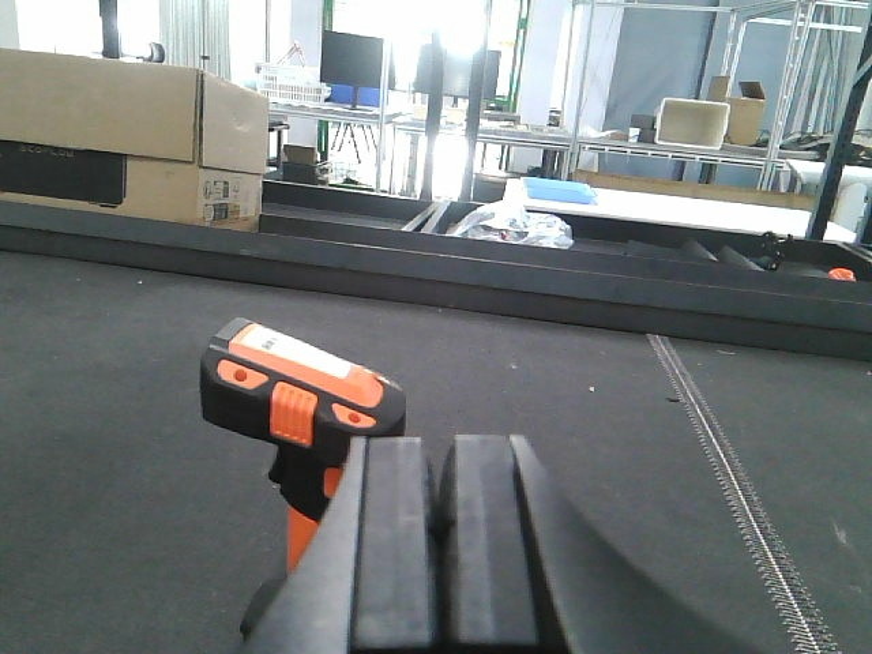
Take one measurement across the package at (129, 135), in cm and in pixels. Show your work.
Real size: about 22.2 cm
Edge pixels: (121, 214), (138, 62)
Size in the image = sqrt((138 - 121)^2 + (214 - 62)^2) = 153 px
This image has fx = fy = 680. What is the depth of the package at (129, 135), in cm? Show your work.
Distance = focal length * real size / size in the image = 680 * 22.2 / 153 = 98.7 cm
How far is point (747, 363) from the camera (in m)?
0.862
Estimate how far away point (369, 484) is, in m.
0.101
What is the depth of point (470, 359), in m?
0.807
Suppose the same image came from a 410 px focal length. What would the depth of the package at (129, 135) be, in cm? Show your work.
Distance = focal length * real size / size in the image = 410 * 22.2 / 153 = 59.5 cm
